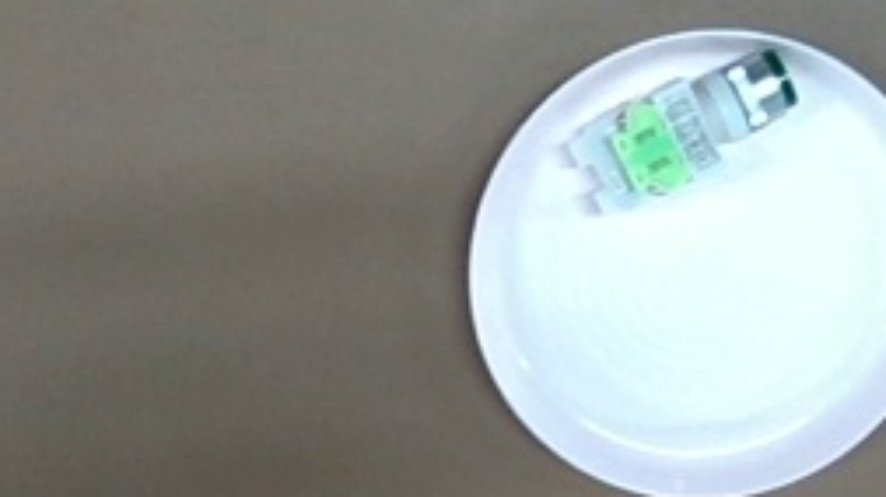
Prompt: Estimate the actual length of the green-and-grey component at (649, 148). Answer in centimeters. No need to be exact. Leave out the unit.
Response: 8

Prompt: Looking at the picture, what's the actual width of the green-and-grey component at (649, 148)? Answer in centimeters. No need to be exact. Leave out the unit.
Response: 4

